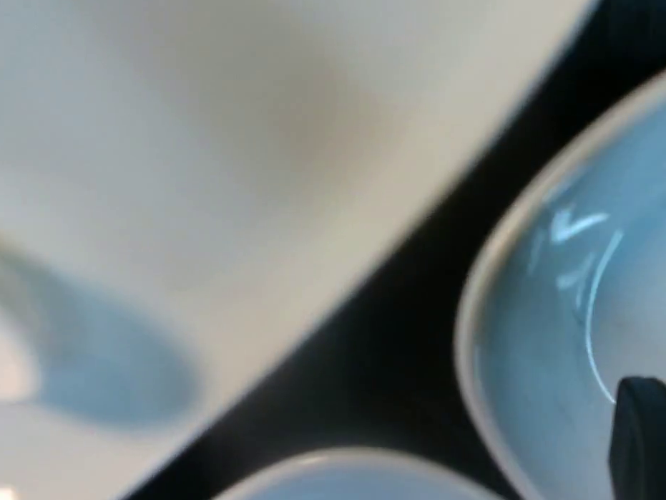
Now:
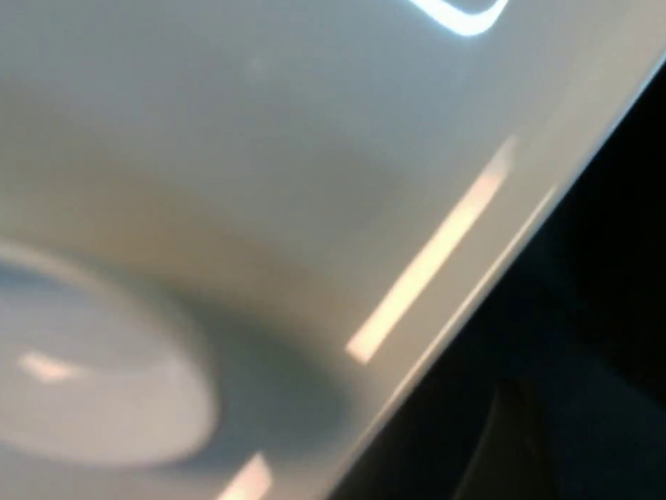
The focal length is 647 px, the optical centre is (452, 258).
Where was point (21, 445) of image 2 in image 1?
out of view
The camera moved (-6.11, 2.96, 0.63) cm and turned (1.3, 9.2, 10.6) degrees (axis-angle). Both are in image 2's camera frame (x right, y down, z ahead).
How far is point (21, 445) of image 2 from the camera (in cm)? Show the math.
In image 1: out of view, so can't triangulate
Depth by eye ≈ 13.9 cm
